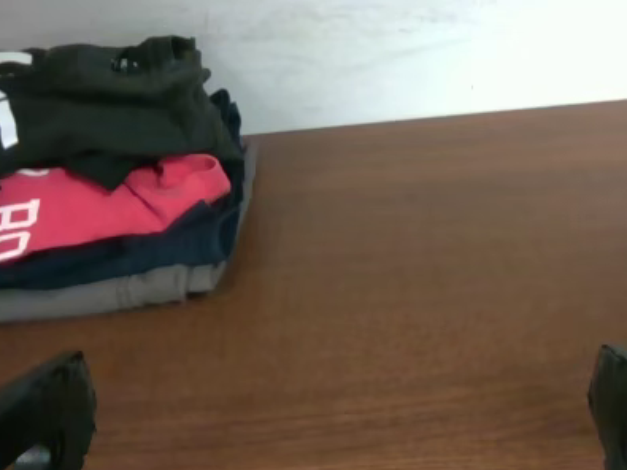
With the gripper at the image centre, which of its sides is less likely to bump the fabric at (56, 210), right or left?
Right.
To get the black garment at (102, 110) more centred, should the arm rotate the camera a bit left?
Yes.
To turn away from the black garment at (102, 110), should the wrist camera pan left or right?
Right.
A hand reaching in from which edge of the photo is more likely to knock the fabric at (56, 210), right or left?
Left.
